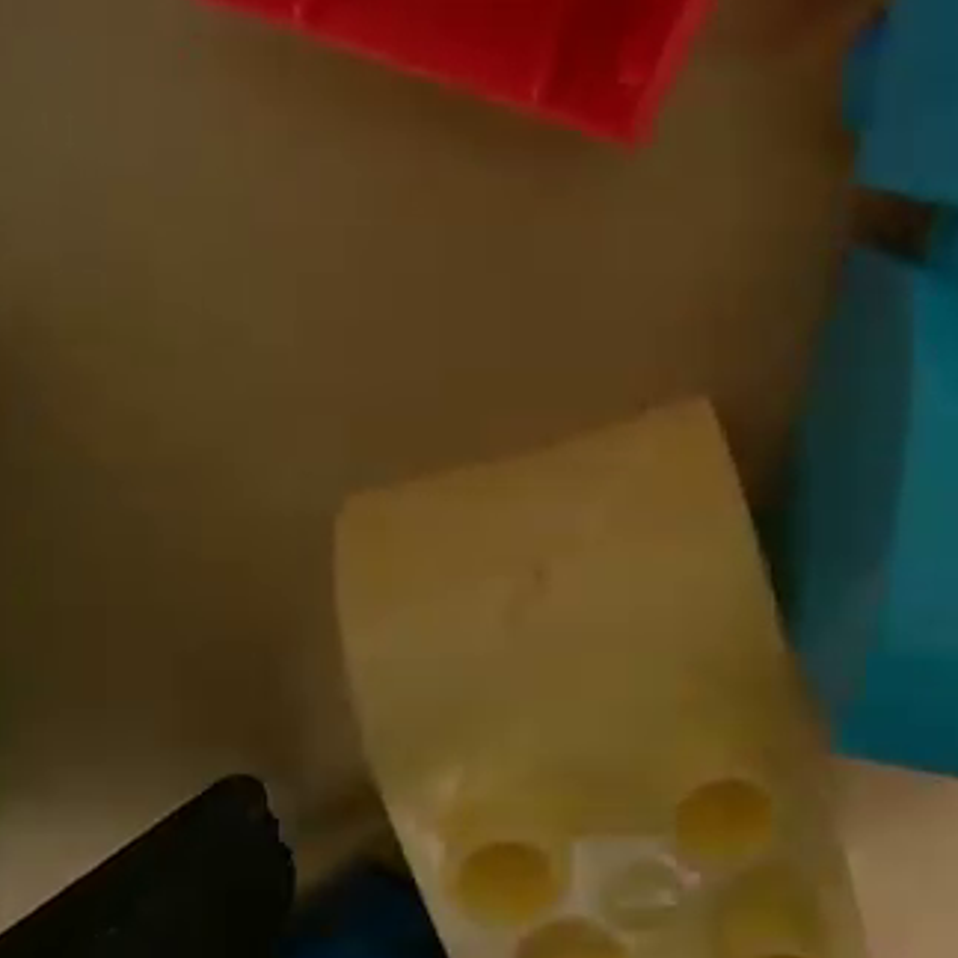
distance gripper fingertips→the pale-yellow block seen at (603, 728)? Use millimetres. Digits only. 16
